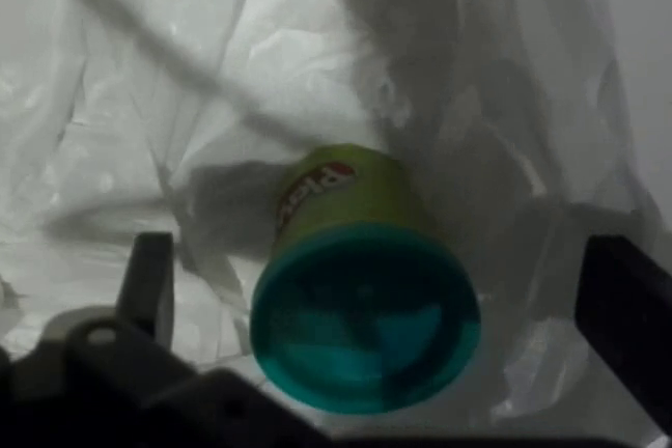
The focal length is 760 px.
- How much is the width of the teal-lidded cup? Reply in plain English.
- 4.9 cm or so.
